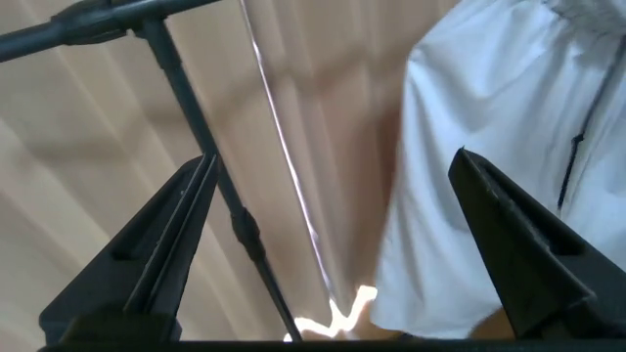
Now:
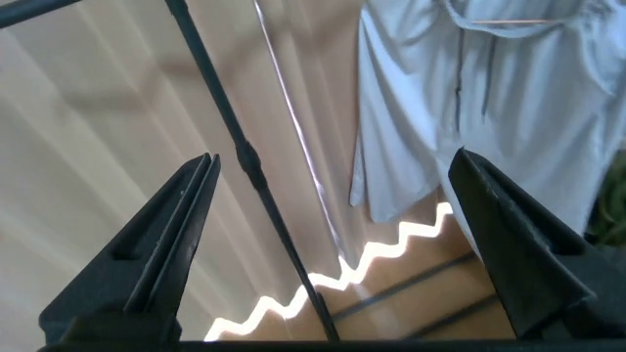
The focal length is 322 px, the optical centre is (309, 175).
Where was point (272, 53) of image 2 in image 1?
[269, 97]
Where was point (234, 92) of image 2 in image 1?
[226, 138]
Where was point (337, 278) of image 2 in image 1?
[328, 325]
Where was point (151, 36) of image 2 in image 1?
[134, 79]
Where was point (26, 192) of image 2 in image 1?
out of view
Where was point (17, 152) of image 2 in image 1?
out of view
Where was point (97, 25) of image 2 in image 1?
[71, 67]
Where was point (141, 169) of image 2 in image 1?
[116, 221]
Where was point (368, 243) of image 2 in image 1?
[361, 287]
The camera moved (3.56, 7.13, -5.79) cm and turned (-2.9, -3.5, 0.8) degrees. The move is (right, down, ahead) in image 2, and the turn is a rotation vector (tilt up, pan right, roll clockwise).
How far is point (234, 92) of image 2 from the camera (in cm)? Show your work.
Same point in image 1: (226, 138)
Lens distortion: small
With the camera's turn undone = (226, 138) rotated by (2.9, 3.5, -0.8) degrees = (246, 123)
Parallax in y = 123 − 92 = 31 px
Pixels from centre = 123 − 175 = -52 px
Depth = (focal length × move down − pixels from centre × move ahead) / parallax = (322 × 7.13 − (-52) × (-5.79)) / 31 = (2295.86 − 301.08) / 31 = 1994.78 / 31 = 64.3 cm
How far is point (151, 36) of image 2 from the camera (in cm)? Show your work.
Same point in image 1: (134, 79)
Lens distortion: small
With the camera's turn undone = (134, 79) rotated by (2.9, 3.5, -0.8) degrees = (155, 67)
Parallax in y = 67 − 36 = 31 px
Pixels from centre = 67 − 175 = -108 px
Depth = (focal length × move down − pixels from centre × move ahead) / parallax = (322 × 7.13 − (-108) × (-5.79)) / 31 = (2295.86 − 625.32) / 31 = 1670.54 / 31 = 53.9 cm
